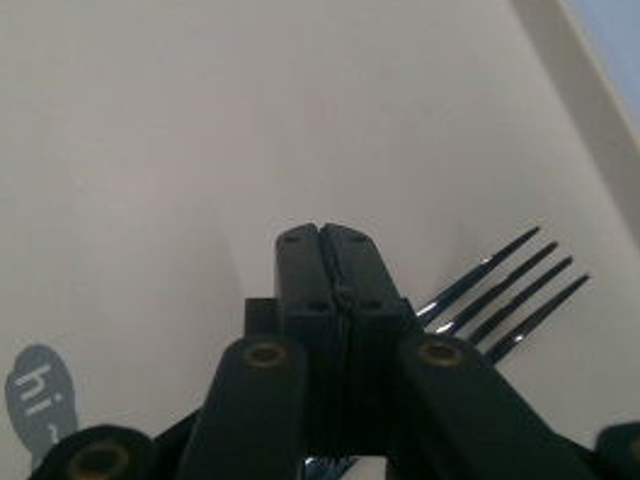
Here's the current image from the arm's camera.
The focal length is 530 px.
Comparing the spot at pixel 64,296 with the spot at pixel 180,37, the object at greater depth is the spot at pixel 180,37.
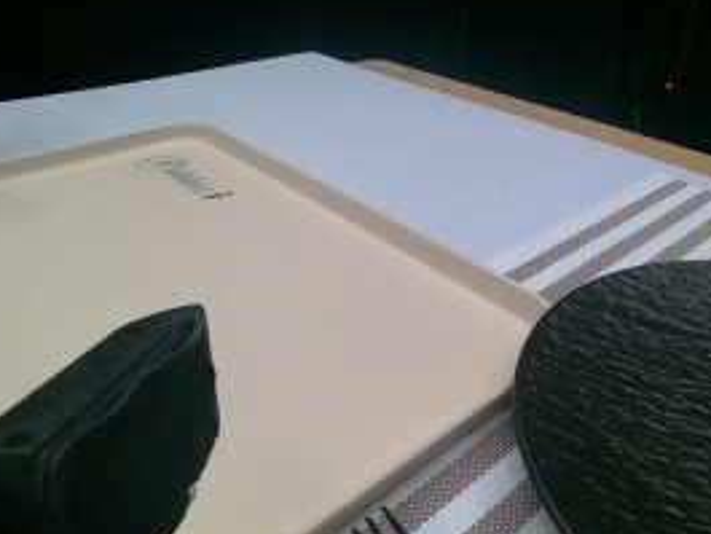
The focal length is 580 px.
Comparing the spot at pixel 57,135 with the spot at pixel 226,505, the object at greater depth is the spot at pixel 57,135.
